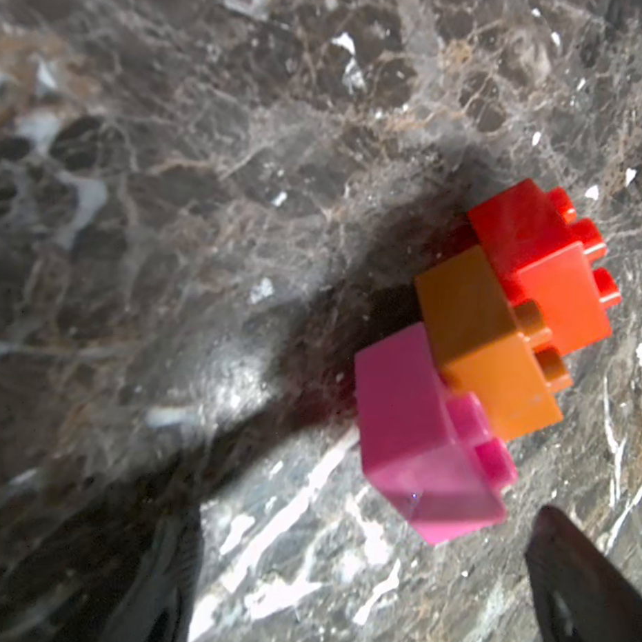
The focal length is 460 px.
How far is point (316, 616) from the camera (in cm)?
12.1
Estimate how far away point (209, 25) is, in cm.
8.6
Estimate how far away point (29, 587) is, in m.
0.081
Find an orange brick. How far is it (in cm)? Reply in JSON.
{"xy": [486, 357], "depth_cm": 9.6}
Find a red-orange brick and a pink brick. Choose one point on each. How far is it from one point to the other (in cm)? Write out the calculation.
Red-orange brick: at (543, 264), depth: about 10.4 cm
Pink brick: at (420, 458), depth: about 8.8 cm
Offset in the image plane: about 4.6 cm
Depth offset = 10.4 - 8.8 = 1.6 cm
Distance = sqrt(offset in the image plane^2 + depth offset^2) = sqrt(4.6^2 + 1.6^2) = 4.9 cm
